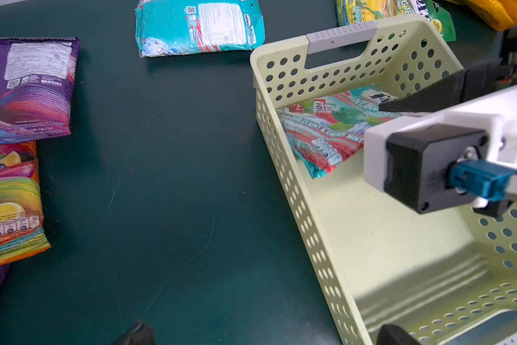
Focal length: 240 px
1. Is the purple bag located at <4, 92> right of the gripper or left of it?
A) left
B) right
A
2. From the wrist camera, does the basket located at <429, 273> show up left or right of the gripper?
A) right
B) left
A
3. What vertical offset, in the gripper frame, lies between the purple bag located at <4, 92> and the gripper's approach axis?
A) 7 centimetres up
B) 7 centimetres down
A
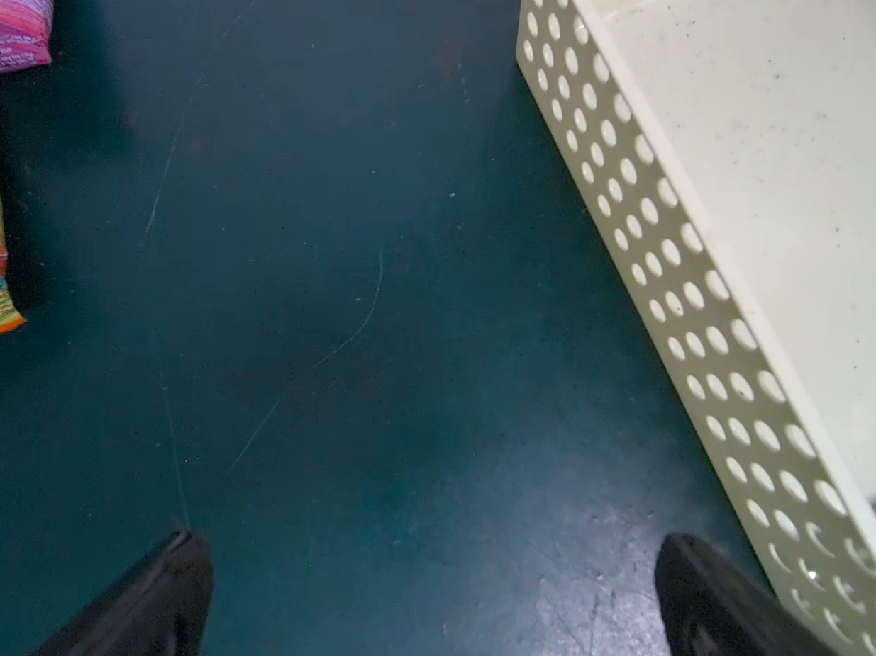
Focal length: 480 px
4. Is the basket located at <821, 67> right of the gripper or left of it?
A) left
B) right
B
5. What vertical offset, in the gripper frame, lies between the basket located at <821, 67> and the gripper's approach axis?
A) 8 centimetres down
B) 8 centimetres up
B
